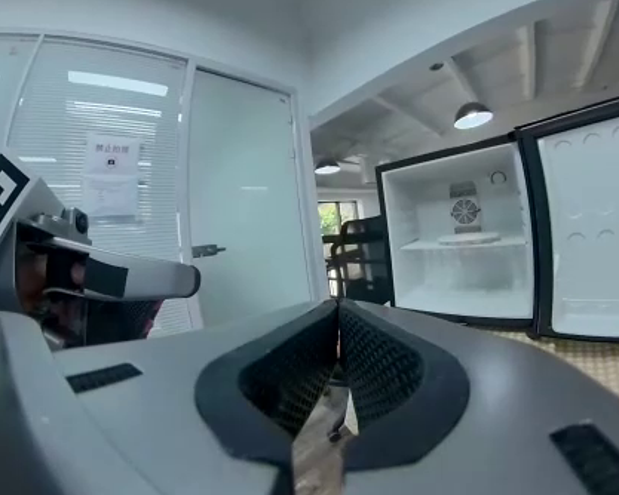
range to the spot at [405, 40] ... 105 cm
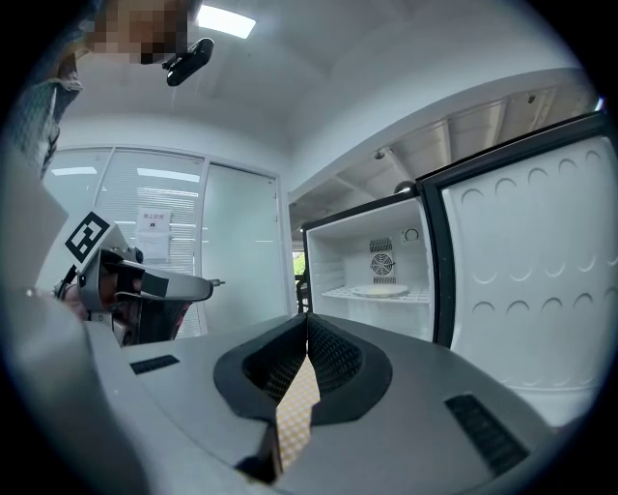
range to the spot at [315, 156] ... 167 cm
